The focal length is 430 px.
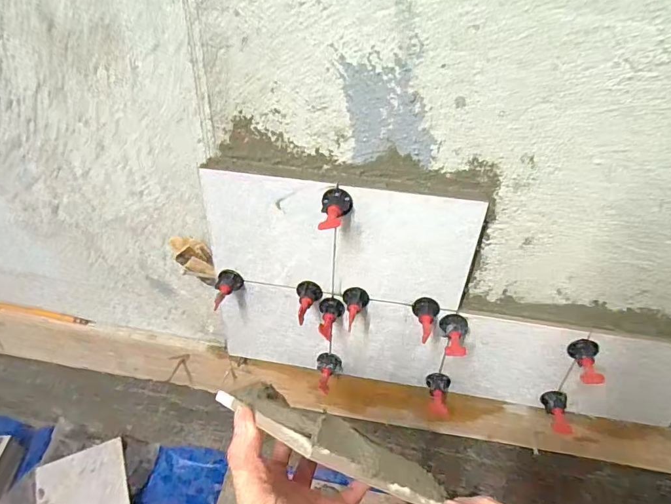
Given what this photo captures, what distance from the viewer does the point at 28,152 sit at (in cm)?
51.3

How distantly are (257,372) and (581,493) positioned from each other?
60.1 centimetres

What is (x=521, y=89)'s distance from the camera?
1.228 ft

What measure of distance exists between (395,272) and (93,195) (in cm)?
38.1

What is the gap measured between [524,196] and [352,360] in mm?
310

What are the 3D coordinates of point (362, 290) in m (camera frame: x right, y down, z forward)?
(0.033, 0.046, 0.515)

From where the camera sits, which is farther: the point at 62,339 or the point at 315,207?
the point at 62,339

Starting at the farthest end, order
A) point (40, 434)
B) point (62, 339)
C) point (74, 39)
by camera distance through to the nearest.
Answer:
point (40, 434)
point (62, 339)
point (74, 39)

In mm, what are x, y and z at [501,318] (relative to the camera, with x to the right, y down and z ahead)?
(201, 81, 521)

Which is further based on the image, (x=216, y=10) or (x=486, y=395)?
(x=486, y=395)

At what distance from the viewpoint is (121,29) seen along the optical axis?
40.8 centimetres

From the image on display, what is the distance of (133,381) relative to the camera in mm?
749

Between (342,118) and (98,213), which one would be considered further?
(98,213)

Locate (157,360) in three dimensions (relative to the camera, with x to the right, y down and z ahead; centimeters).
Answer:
(-27.5, 16.8, 66.8)

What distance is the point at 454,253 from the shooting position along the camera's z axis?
1.514ft

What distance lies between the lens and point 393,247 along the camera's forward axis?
0.472 meters

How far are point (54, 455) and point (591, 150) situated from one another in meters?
1.061

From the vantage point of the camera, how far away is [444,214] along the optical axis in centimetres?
43.5

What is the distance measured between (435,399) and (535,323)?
0.532 feet

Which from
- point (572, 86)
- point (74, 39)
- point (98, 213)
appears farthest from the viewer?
point (98, 213)

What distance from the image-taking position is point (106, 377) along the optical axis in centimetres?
76.2

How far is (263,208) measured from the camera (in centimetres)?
47.0

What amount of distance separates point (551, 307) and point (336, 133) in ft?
1.071
